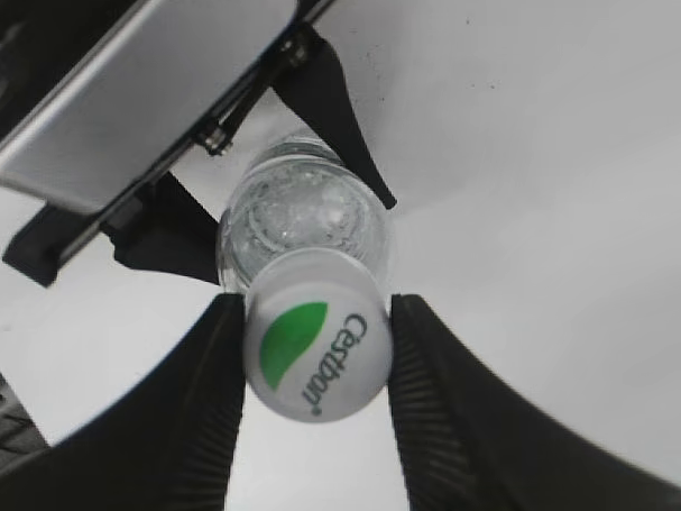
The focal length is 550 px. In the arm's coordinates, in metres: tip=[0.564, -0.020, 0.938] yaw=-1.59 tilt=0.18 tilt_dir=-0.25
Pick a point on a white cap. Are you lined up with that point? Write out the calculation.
White cap: pixel (316, 352)
Going straight down, the gripper lands at: (319, 336)
Gap right in the picture ≈ -0.001 m
Gap up in the picture ≈ 0.002 m
Picture right, in the arm's axes = (cos(yaw), sin(yaw)) = (cos(-1.59), sin(-1.59)) = (-0.019, -1.000)
Picture up, in the arm's axes = (-sin(yaw), cos(yaw)) = (1.000, -0.019)
Move = gap right * picture right + gap up * picture up = -0.001 * (-0.019, -1.000) + 0.002 * (1.000, -0.019) = (0.002, 0.001) m
New position = tip + move = (0.564, -0.020) + (0.002, 0.001) = (0.566, -0.019) m
Length of the move = sqrt(0.002^2 + 0.001^2) = 0.002 m
Lined up (within 0.02 m)? 0.002 < 0.02, so yes
